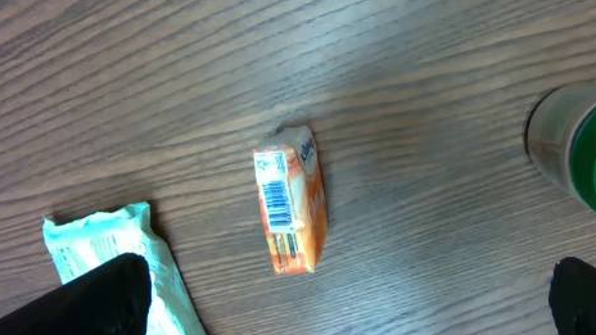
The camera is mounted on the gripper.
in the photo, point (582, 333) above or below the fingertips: below
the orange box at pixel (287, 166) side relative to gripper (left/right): left
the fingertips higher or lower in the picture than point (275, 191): lower
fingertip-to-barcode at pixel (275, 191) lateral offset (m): left by 0.042
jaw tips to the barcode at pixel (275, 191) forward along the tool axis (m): 0.115
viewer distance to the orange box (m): 0.220
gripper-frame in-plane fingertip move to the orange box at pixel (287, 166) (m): left by 0.036, down by 0.041
